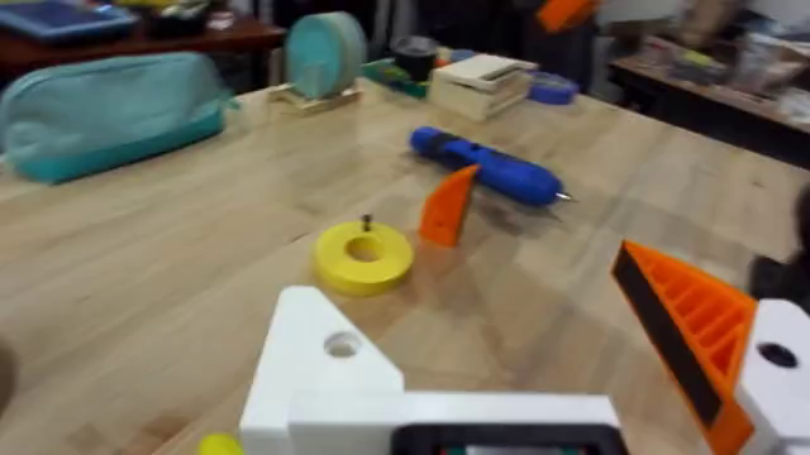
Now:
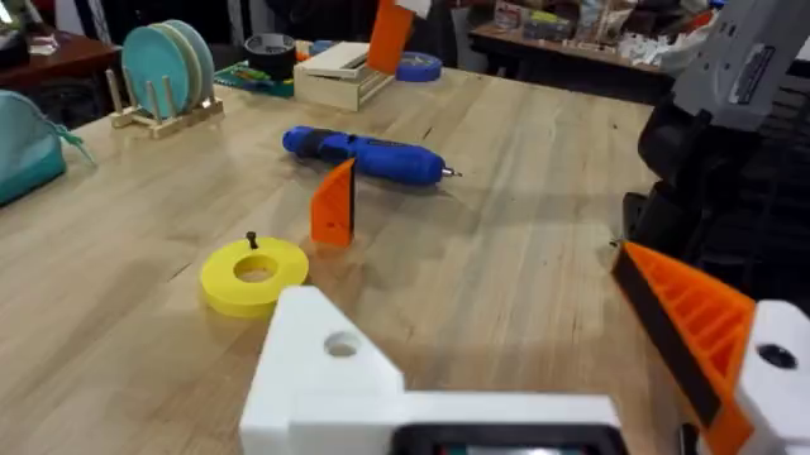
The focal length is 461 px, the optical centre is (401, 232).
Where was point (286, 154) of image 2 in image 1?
[409, 151]
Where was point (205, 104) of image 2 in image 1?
[347, 92]
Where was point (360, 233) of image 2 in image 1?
[465, 237]
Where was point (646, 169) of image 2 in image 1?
[787, 238]
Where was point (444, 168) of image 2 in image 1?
[560, 192]
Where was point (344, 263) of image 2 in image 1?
[445, 263]
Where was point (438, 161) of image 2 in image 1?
[556, 184]
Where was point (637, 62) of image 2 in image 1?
[796, 121]
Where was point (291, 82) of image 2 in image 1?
[426, 85]
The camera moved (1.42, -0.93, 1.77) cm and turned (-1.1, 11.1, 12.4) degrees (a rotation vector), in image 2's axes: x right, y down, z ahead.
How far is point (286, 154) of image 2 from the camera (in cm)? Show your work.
In image 1: (409, 151)
Lens distortion: small
Corrected for the turn = (409, 151) rotated by (1.1, -11.1, -12.4) degrees = (300, 150)
Shift in x = 300 − 286 = 14 px
Pixels from centre = 300 − 401 = -101 px
Depth = (focal length × move right − pixels from centre × move ahead) ÷ shift = (461 × 1.42 − (-101) × 1.77) ÷ 14 = (654.62 − (-178.77)) ÷ 14 = 833.39 ÷ 14 = 59.5 cm
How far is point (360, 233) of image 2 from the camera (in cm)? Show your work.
In image 1: (465, 237)
Lens distortion: small
Corrected for the turn = (465, 237) rotated by (1.1, -11.1, -12.4) degrees = (375, 224)
Shift in x = 375 − 360 = 15 px
Pixels from centre = 375 − 401 = -26 px
Depth = (focal length × move right − pixels from centre × move ahead) ÷ shift = (461 × 1.42 − (-26) × 1.77) ÷ 15 = (654.62 − (-46.02)) ÷ 15 = 700.64 ÷ 15 = 46.7 cm
